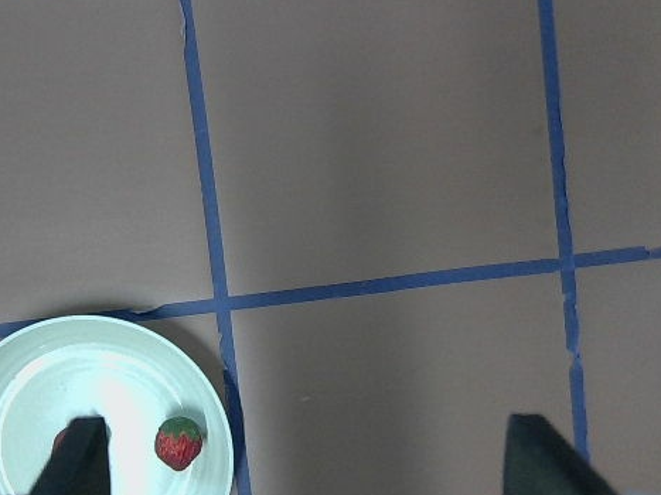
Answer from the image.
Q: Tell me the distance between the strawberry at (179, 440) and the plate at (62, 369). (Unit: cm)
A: Approximately 9.6 cm.
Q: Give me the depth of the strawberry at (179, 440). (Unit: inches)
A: The depth is 17.2 in.
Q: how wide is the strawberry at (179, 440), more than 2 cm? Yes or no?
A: Yes.
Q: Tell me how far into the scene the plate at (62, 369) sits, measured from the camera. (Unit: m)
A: I'd say 0.458 m.
